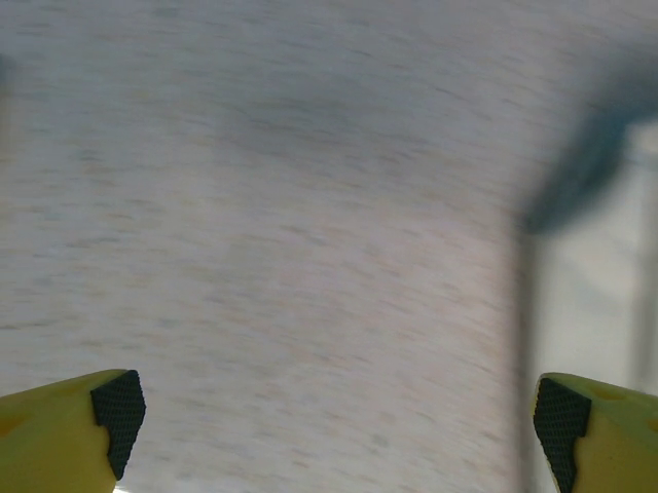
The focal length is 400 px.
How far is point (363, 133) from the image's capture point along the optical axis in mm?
207

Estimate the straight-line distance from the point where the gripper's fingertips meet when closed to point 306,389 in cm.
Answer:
10.9

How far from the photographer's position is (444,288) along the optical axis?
212mm

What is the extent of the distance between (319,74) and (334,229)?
0.08m

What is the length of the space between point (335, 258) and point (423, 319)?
0.06 m

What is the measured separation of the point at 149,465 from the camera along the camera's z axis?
178 mm

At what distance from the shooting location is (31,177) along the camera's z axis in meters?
0.17

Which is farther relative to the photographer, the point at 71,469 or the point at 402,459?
the point at 402,459

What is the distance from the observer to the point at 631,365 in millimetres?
199

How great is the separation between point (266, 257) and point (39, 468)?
0.13 metres

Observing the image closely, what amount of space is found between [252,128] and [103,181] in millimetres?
72

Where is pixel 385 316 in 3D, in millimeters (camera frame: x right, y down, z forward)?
(29, 36, 205)

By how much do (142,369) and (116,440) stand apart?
103 millimetres

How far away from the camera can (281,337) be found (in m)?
0.19

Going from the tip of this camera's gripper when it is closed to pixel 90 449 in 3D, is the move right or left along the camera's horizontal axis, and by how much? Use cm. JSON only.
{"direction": "left", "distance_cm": 4.7}

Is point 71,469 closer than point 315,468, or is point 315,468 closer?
point 71,469

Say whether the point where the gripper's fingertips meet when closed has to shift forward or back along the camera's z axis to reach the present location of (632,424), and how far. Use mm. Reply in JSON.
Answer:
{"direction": "back", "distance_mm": 27}

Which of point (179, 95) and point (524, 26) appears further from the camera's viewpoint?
point (524, 26)

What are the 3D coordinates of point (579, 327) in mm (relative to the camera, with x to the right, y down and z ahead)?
(125, 40, 197)

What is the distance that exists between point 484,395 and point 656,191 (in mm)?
130

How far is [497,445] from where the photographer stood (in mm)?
214

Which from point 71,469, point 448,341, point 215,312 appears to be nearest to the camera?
point 71,469

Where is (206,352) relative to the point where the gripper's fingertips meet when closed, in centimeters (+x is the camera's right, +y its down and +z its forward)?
(-5.8, 1.6, 9.3)

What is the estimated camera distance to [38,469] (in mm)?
64

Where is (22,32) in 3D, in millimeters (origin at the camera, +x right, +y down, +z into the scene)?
(-136, -95, 176)

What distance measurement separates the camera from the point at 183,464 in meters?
0.18

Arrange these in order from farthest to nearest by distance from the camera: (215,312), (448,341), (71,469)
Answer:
1. (448,341)
2. (215,312)
3. (71,469)
